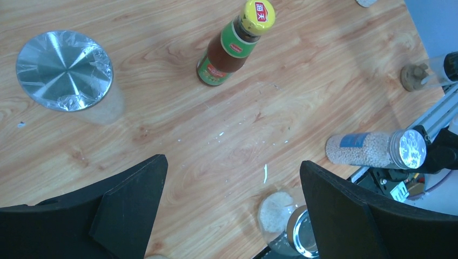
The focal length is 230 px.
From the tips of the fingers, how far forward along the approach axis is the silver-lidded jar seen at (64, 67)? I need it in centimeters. To be level with the silver-lidded jar seen at (64, 67), the gripper must still advance 8 centimeters.
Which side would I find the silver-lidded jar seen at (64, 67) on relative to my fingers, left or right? Relative to my fingers, the silver-lidded jar seen at (64, 67) is on my left.
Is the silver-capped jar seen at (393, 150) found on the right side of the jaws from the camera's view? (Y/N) Y
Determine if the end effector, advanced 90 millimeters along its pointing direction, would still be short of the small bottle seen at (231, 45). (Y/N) Y
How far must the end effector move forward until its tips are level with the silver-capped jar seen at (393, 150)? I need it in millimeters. The fingertips would come level with the silver-capped jar seen at (393, 150) after a forward move of 115 millimeters.
